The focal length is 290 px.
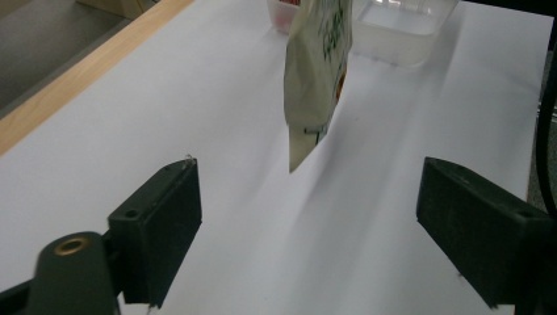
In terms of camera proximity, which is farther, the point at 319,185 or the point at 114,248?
the point at 319,185

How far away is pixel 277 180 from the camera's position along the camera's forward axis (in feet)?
0.908

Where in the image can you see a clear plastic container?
(401,30)

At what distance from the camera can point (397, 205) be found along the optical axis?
25.4cm

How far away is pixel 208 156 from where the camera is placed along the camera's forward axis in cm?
29.7

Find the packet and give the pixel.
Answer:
[318, 72]

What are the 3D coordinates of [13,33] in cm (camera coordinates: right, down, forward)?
(-143.5, -67.3, 153.8)

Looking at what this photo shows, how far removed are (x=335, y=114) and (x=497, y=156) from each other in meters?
0.161

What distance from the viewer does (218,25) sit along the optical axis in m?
0.423

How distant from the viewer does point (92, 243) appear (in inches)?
2.52

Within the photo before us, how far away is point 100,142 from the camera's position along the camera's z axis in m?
0.318

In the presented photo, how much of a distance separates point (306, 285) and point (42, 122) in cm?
38.7

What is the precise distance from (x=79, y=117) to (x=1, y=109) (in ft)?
4.347

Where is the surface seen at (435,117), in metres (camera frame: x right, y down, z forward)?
(0.168, -0.043, 0.305)

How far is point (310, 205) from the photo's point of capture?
261 mm

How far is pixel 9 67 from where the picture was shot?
54.49 inches

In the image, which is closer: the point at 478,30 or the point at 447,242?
the point at 447,242

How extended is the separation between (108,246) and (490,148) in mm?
329

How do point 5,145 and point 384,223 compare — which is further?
point 5,145
